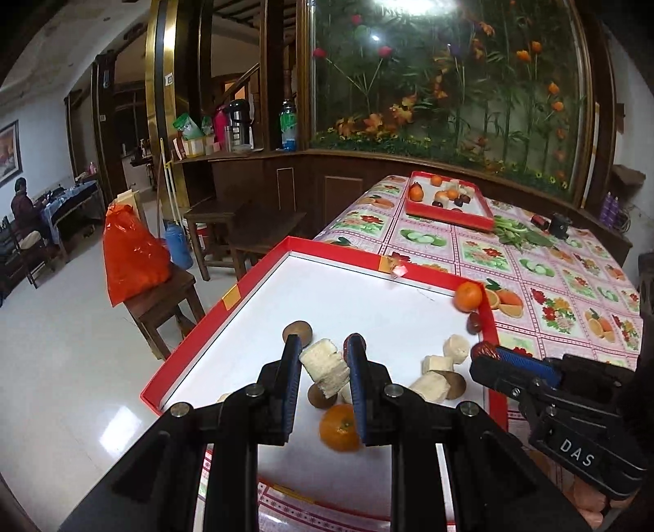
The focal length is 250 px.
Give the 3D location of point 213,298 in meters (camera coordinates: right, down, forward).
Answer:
(-0.668, 0.131, 1.425)

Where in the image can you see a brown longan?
[321,397]

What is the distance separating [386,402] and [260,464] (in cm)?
12.2

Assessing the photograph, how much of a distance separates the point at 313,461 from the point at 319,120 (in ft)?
5.235

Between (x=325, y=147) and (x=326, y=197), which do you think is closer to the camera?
(x=325, y=147)

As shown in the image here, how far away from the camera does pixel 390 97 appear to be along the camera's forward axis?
1.098 metres

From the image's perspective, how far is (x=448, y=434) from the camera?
6.3 cm

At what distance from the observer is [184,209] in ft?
5.917

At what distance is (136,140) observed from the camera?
3481 mm

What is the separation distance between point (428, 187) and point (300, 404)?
0.689m

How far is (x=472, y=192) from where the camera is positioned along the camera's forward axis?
1.951 feet

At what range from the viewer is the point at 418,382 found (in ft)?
0.547

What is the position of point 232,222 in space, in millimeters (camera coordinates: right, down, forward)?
(-497, -298, 1283)

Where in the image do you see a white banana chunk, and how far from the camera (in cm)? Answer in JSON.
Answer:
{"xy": [325, 366], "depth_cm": 10.4}

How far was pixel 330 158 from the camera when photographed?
4.435 feet

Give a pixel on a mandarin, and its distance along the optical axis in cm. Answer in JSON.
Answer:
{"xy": [339, 428], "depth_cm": 13.3}

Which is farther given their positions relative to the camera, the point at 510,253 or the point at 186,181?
the point at 186,181

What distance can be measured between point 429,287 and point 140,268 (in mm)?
833

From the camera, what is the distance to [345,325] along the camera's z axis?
24.3 cm

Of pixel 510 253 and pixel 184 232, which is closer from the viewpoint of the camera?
pixel 510 253
